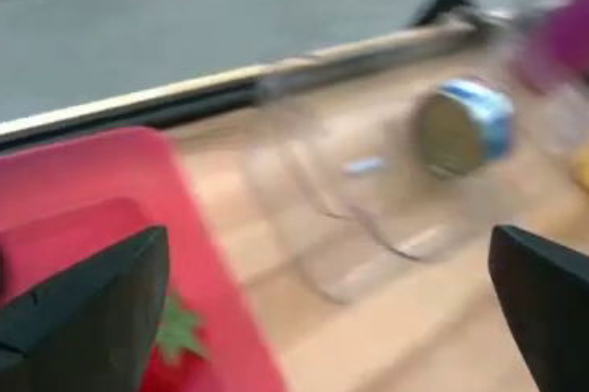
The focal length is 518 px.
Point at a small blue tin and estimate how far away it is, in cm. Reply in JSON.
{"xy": [462, 128], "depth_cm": 42.3}
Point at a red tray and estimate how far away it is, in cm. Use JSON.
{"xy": [228, 341], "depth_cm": 29.2}
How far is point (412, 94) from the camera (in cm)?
52.7
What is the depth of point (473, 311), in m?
0.403
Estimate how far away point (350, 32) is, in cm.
197.5
